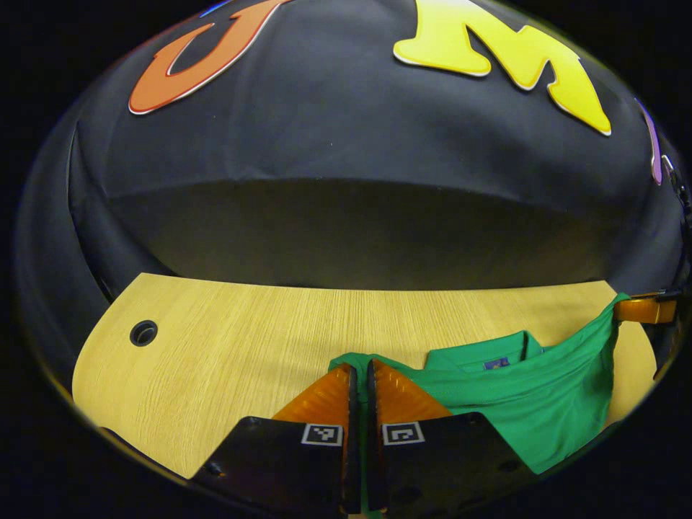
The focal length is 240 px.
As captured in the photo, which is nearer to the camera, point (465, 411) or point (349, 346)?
point (465, 411)

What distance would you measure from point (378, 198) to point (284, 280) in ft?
0.542

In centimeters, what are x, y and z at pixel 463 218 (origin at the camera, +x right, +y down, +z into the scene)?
(11.8, -4.8, 20.9)

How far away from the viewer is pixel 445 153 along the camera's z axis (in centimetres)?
16.8

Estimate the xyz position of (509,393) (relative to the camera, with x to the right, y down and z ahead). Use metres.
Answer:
(0.149, 0.144, 0.139)

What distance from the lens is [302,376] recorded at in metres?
0.193

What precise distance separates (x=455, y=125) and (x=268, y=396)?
0.324 meters

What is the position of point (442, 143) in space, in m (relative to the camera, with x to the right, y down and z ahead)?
(0.081, -0.115, 0.163)

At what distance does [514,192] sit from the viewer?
182mm

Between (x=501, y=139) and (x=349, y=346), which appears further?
(x=349, y=346)

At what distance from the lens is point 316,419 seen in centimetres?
7.2

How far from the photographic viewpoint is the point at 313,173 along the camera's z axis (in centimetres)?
19.0

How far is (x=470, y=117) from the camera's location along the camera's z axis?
14.3 centimetres

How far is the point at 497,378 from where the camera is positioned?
0.158 meters

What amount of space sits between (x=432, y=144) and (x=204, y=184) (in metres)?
0.224

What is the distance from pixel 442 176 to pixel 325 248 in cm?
14.5

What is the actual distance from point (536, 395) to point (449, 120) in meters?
0.306

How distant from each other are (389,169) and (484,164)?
0.304ft

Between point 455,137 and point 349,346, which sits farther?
point 349,346

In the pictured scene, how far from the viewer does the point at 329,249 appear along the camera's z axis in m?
0.247

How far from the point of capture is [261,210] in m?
0.217
